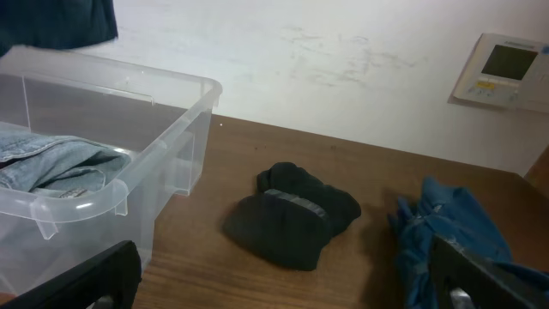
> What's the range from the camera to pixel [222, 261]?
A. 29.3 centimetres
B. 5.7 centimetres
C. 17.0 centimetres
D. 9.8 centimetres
A
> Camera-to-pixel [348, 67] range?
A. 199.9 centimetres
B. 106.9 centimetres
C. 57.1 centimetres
C
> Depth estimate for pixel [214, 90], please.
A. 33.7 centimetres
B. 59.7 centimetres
A
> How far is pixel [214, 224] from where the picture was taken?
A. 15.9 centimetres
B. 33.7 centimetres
B
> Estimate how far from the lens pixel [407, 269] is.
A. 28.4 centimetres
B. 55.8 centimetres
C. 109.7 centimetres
A
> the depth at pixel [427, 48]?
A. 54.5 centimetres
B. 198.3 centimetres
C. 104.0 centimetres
A
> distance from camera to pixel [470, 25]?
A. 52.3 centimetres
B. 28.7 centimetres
A
